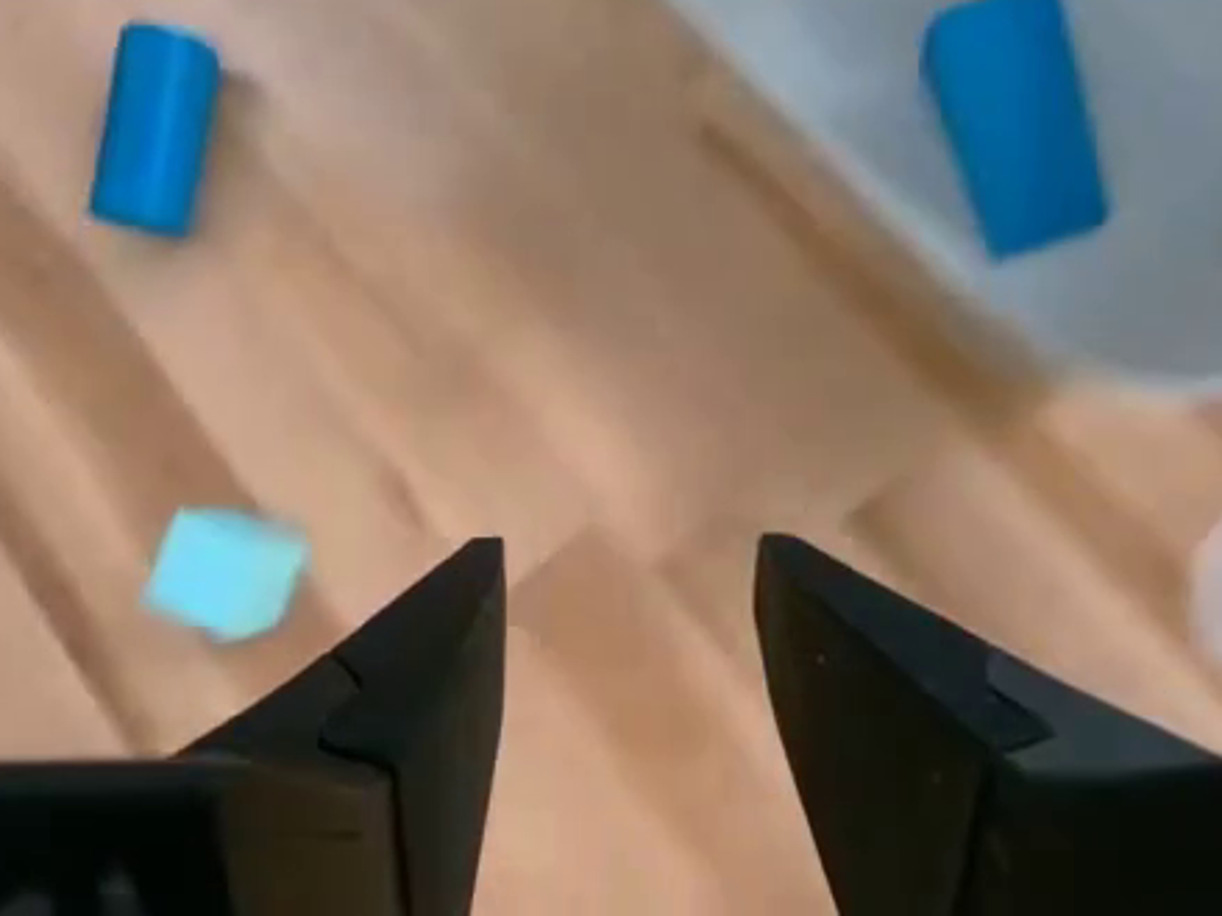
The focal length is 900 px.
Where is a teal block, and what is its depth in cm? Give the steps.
Position in the image: (235, 558)
Endpoints: (163, 546), (291, 599)
Span in the image = √((291 - 163)² + (599 - 546)²) = 139 px
True span ≈ 4.1 cm
Depth = focal length · true span / span in the image = 900 · 4.1 / 139 = 26.5 cm
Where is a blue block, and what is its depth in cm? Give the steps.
Position in the image: (1000, 65)
Endpoints: (981, 2), (1059, 237)
Span in the image = √((1059 - 981)² + (237 - 2)²) = 248 px
True span ≈ 6.5 cm
Depth = focal length · true span / span in the image = 900 · 6.5 / 248 = 23.6 cm
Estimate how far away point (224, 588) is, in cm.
26.1
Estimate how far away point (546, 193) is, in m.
0.28
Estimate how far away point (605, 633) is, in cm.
26.4
